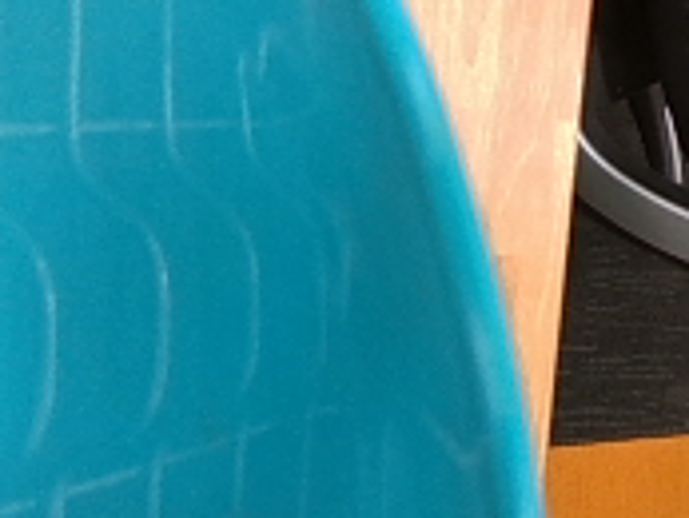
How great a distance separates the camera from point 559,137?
15.57 inches

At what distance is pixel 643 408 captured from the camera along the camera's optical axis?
1.54 meters

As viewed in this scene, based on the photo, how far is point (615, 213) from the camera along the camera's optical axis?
87.8 cm

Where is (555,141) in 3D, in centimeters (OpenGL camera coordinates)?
(6.9, 3.9, -39.5)

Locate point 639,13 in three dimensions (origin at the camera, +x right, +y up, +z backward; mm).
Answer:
(218, 181, -888)

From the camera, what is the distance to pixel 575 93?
15.62 inches

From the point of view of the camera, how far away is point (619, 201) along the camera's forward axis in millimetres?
871

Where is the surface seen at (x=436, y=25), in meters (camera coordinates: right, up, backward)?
(0.027, 0.070, -0.362)

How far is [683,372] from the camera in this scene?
1.57 metres

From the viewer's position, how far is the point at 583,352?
1.47 metres

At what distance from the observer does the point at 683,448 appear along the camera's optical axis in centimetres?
159.2

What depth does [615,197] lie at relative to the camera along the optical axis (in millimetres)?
871
